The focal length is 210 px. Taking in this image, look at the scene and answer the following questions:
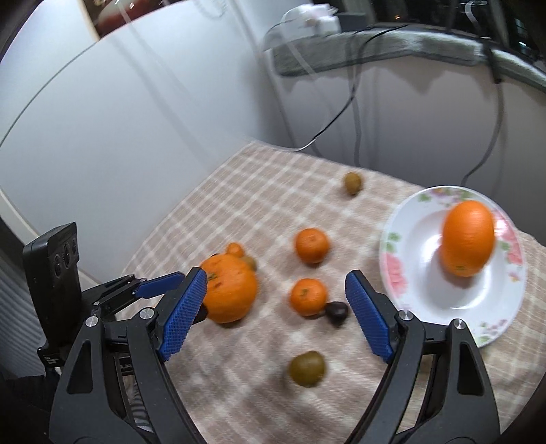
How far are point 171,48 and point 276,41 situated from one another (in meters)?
0.238

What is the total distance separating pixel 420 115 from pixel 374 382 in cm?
39.8

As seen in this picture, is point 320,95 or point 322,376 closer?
point 322,376

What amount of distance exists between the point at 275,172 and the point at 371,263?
0.228 meters

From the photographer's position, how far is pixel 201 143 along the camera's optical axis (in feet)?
1.341

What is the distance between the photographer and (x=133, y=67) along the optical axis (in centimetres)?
24.1

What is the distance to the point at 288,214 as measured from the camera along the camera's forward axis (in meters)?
0.290

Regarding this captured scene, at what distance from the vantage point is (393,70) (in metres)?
0.251

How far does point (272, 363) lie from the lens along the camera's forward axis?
0.168 meters

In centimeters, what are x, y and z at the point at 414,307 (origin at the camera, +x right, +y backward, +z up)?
(11.9, -13.8, -7.8)

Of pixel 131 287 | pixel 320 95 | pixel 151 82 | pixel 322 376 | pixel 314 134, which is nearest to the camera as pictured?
pixel 322 376

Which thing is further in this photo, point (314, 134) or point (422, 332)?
point (314, 134)

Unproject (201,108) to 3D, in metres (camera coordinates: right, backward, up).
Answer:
(-0.151, -0.377, 0.223)

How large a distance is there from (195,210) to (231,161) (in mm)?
141

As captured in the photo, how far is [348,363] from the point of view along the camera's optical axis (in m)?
0.148

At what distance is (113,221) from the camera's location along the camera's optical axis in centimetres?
32.1

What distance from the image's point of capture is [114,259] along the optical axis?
337 mm
